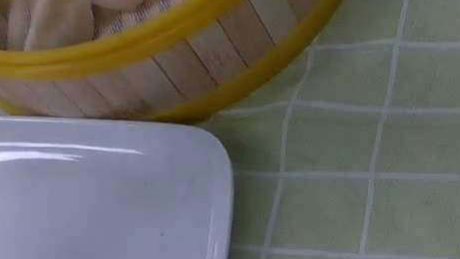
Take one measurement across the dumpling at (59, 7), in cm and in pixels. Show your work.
Real span ≈ 3.0 cm
Endpoints: (33, 10), (90, 4)
Span in the image = √((90 - 33)² + (10 - 4)²) = 57 px
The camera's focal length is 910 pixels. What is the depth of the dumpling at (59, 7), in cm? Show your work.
Distance = focal length · real span / span in the image = 910 · 3.0 / 57 = 47.9 cm
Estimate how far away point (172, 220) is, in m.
0.448
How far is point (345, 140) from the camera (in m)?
0.444
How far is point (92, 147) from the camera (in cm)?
47.9
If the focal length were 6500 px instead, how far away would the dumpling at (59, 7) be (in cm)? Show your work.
Distance = focal length · real span / span in the image = 6500 · 3.0 / 57 = 342.1 cm
